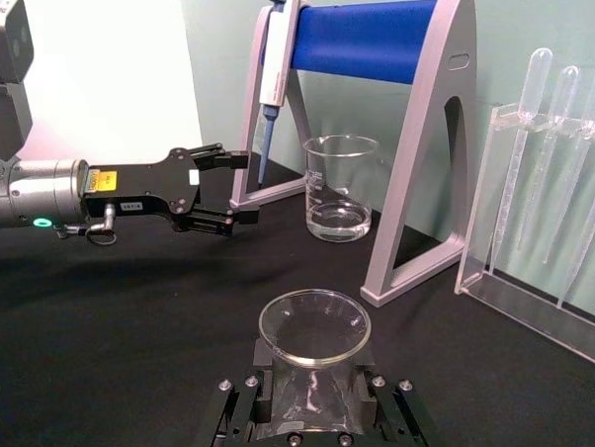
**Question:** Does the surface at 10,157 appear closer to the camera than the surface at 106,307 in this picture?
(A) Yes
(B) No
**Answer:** (A)

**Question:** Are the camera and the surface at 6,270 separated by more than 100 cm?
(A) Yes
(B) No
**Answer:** (B)

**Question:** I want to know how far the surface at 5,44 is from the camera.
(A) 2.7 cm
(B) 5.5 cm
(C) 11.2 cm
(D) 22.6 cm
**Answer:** (D)

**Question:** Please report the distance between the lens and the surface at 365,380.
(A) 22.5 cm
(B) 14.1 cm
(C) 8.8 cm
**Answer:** (B)

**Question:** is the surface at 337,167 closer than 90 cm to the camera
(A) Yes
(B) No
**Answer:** (A)

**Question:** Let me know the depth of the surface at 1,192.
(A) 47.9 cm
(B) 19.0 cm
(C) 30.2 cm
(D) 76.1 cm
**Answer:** (C)

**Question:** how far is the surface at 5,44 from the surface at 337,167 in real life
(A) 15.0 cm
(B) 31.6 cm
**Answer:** (B)

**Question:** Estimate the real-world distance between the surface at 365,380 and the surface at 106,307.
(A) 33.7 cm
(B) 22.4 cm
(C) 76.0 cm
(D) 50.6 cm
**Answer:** (A)

